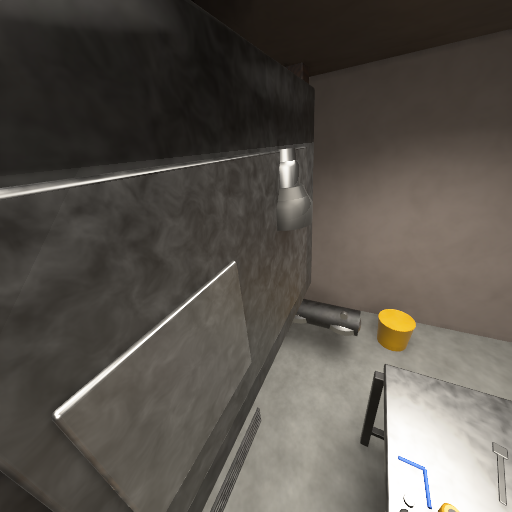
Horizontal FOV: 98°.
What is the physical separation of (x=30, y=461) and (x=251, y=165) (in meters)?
0.654

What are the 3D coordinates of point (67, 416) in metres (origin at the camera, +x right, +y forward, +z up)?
(-0.232, 0.270, -0.198)

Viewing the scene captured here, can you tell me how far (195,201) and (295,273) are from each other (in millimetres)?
812

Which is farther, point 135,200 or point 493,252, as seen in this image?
point 493,252

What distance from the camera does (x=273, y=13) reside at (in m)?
1.122

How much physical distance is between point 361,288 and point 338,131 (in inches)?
78.20

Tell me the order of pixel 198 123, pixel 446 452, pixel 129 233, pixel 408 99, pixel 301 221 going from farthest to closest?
pixel 408 99 → pixel 446 452 → pixel 301 221 → pixel 198 123 → pixel 129 233

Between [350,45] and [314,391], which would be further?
[314,391]

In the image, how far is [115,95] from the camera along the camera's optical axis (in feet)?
1.004

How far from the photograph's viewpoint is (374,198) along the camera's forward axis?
8.134ft

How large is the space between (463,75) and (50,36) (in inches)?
109.61

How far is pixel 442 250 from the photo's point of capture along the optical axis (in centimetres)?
240.3

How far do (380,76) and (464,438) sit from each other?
2728 millimetres

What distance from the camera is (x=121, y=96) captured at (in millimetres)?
313

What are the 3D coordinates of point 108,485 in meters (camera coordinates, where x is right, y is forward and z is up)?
(-0.230, 0.342, -0.358)

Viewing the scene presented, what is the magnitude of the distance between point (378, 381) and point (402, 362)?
1306 millimetres

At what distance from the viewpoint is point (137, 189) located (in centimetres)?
32.5

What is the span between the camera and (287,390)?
2242 mm

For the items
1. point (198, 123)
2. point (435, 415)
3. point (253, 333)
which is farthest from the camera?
point (435, 415)

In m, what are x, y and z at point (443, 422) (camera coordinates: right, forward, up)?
(0.968, 1.133, -0.860)

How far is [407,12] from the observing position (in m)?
1.245

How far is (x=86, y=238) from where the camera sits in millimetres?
274

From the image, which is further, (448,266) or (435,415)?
(448,266)
